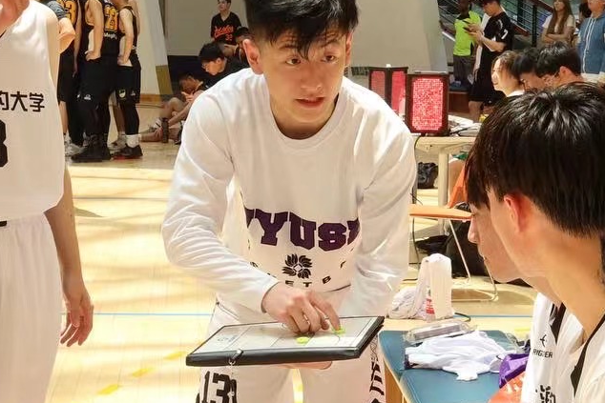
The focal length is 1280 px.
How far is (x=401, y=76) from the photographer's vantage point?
7967 millimetres

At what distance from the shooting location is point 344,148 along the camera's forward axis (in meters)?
2.91

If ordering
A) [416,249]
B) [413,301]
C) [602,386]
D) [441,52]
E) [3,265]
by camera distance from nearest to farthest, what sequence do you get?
[602,386], [3,265], [413,301], [416,249], [441,52]

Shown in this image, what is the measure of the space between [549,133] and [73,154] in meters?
10.9

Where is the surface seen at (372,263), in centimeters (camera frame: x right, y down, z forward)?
(16, 14, 288)

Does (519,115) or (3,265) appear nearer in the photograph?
(519,115)

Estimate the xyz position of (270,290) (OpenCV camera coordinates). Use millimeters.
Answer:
(-66, 184, 2653)

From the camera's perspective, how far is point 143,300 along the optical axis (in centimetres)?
668

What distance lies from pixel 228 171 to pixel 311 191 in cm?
20

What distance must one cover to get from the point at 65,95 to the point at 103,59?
21.9 inches

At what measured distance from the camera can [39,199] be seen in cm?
275

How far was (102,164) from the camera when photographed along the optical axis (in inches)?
482

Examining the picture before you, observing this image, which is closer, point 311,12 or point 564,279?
point 564,279

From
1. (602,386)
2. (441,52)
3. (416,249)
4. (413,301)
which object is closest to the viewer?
(602,386)

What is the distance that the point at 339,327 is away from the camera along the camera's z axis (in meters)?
2.61

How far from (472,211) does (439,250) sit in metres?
5.42

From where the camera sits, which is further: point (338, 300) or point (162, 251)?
point (162, 251)

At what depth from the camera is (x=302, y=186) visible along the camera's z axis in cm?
292

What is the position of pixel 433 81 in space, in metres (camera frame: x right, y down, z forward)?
(0.79, -0.73, 7.84)

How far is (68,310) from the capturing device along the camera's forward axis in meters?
2.97

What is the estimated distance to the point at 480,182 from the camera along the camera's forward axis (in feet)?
6.58

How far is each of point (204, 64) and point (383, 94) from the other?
5950 mm

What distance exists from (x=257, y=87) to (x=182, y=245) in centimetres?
41
